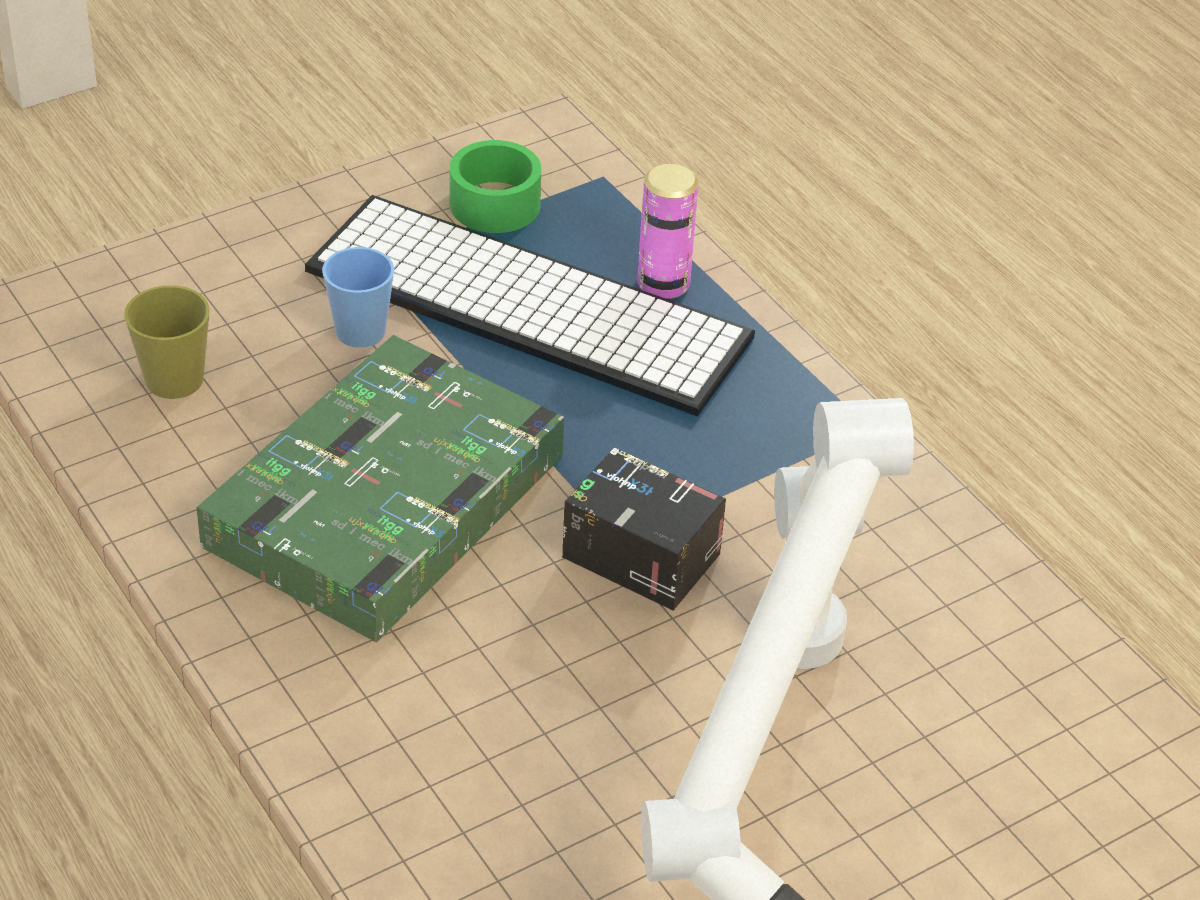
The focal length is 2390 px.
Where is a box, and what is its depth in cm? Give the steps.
Pixel: (643, 528)
Opposite edges: (572, 493), (713, 561)
Size in the image = √((713 − 572)² + (561 − 493)²) = 157 px
True size ≈ 14.0 cm
Depth = focal length × true size ÷ size in the image = 2390 × 14.0 ÷ 157 = 213.1 cm
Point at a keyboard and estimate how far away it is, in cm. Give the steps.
Pixel: (546, 306)
Opposite edges: (333, 234), (727, 373)
Size in the image = √((727 − 333)² + (373 − 234)²) = 418 px
True size ≈ 43.3 cm
Depth = focal length × true size ÷ size in the image = 2390 × 43.3 ÷ 418 = 247.6 cm
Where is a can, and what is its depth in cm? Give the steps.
Pixel: (667, 230)
Opposite edges: (661, 296), (672, 164)
Size in the image = √((672 − 661)² + (296 − 164)²) = 132 px
True size ≈ 13.6 cm
Depth = focal length × true size ÷ size in the image = 2390 × 13.6 ÷ 132 = 246.2 cm
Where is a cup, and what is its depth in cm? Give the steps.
Pixel: (169, 338)
Opposite edges: (158, 286), (192, 393)
Size in the image = √((192 − 158)² + (393 − 286)²) = 112 px
True size ≈ 10.5 cm
Depth = focal length × true size ÷ size in the image = 2390 × 10.5 ÷ 112 = 224.1 cm
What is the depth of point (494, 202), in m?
2.42
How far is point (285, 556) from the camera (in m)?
2.04
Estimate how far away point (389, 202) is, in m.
2.45
